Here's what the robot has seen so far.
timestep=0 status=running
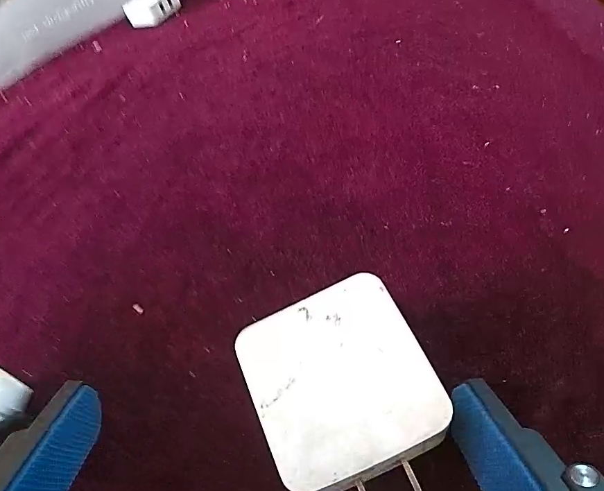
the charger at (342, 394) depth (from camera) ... 10 centimeters
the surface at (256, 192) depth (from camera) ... 18 centimeters
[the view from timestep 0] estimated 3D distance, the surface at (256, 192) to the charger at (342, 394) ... 10 centimeters
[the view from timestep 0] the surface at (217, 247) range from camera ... 17 centimeters
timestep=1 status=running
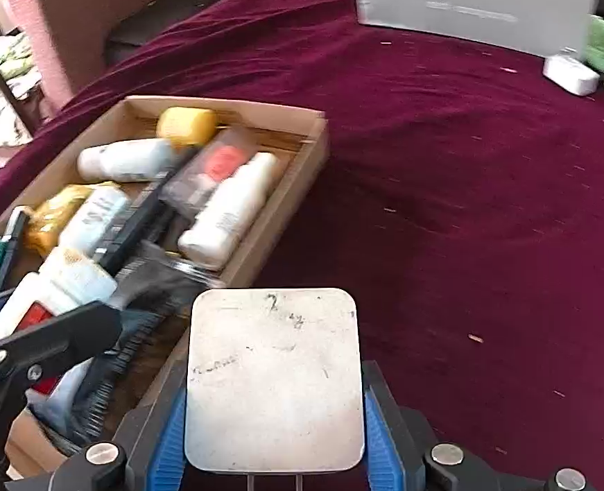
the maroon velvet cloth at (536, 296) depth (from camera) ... 23 centimeters
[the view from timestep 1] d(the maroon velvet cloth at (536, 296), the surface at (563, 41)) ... 34 centimeters
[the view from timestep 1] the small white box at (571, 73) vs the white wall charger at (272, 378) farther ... the small white box
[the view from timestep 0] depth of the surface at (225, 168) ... 19 centimeters
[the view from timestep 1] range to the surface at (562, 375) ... 19 centimeters
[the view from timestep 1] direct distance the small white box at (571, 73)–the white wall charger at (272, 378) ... 44 centimeters
